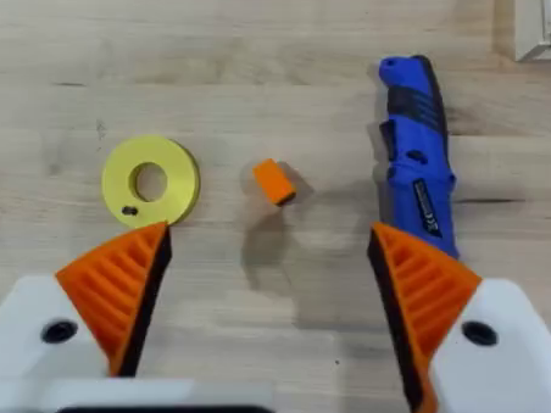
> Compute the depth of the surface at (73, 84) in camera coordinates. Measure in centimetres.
Approx. 43.6 cm
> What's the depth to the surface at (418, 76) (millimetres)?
Approx. 383 mm
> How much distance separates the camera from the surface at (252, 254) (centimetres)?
Approx. 42.2 cm
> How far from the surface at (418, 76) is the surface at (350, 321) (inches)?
Approx. 8.9 in
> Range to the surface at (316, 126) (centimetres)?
Approx. 42.3 cm
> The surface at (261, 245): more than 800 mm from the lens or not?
No
